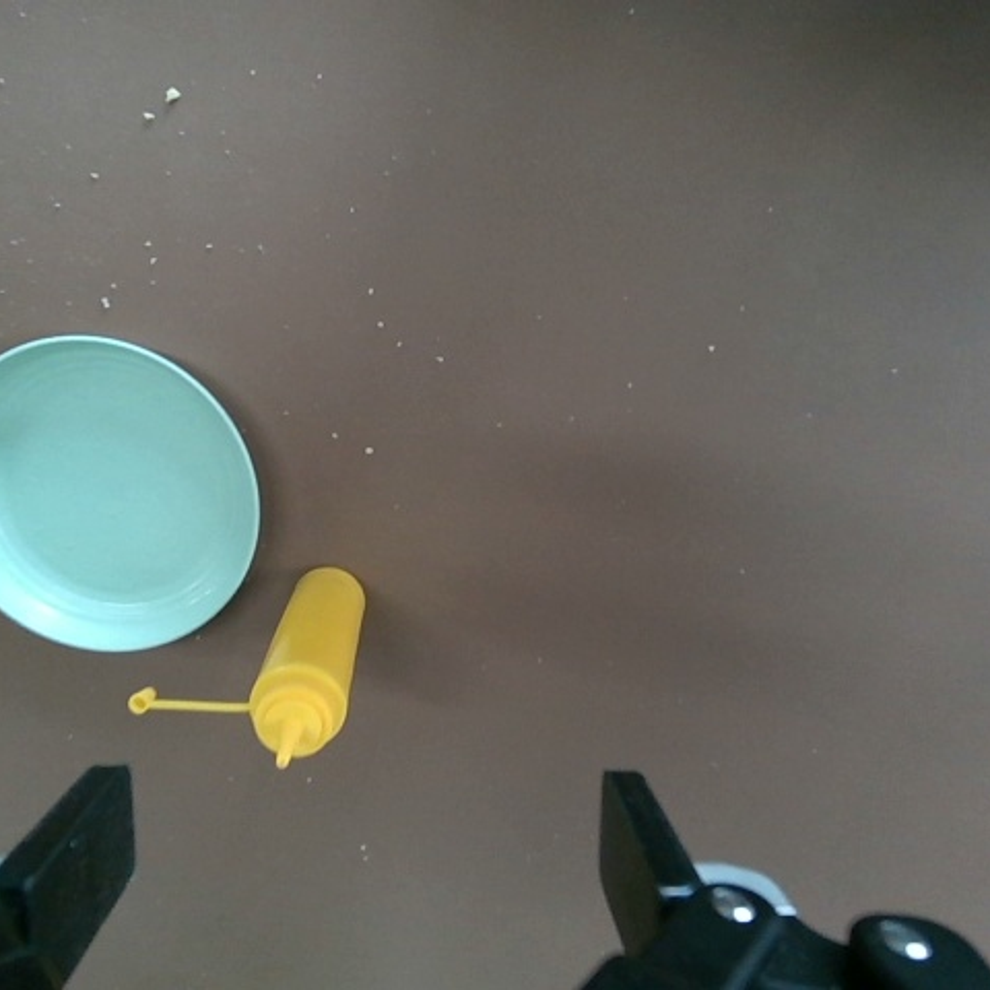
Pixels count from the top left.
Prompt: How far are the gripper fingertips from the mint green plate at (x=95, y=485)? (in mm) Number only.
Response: 395

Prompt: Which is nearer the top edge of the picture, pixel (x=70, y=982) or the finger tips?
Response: the finger tips

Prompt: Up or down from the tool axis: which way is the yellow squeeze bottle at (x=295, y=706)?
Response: down

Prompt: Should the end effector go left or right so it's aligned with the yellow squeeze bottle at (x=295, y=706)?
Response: left

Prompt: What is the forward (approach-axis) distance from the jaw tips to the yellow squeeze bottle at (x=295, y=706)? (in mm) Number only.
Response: 206

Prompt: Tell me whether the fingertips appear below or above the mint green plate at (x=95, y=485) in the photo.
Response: below

